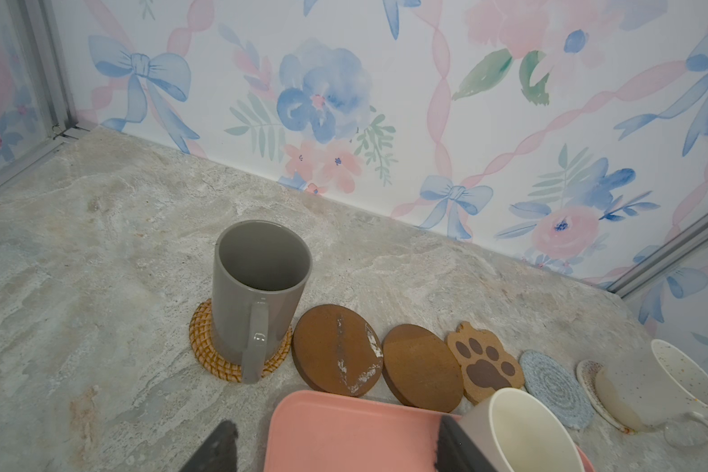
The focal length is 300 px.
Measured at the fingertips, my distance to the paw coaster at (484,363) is 15.4 inches.
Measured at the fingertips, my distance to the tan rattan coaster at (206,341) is 9.8 inches.
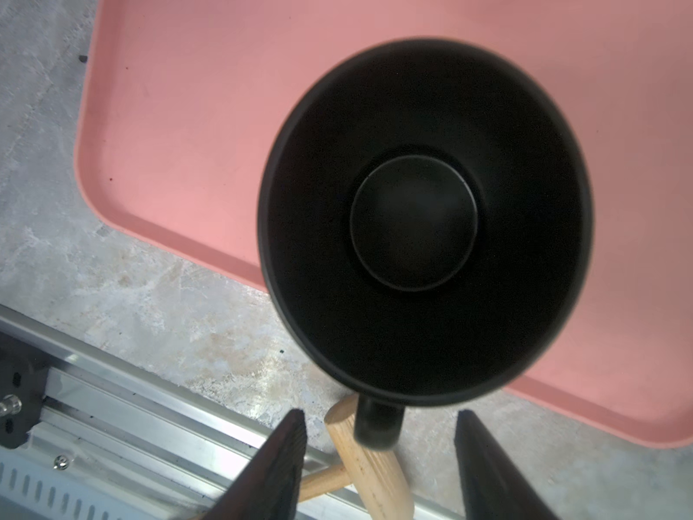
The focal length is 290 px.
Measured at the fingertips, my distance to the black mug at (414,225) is 3.7 inches.
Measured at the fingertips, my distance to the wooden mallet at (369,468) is 3.4 inches.
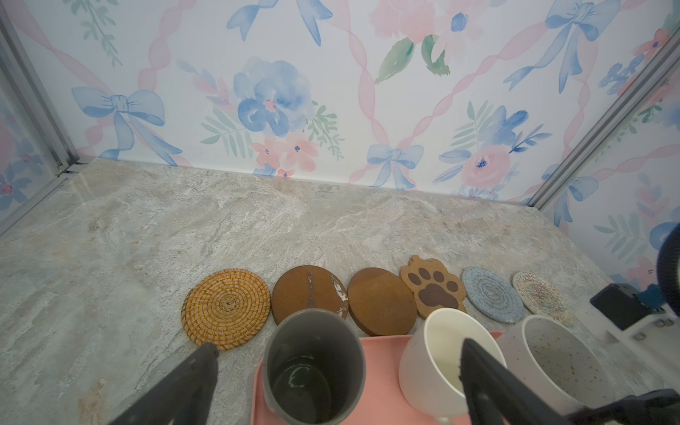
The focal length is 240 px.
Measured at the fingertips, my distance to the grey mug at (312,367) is 8.7 inches.
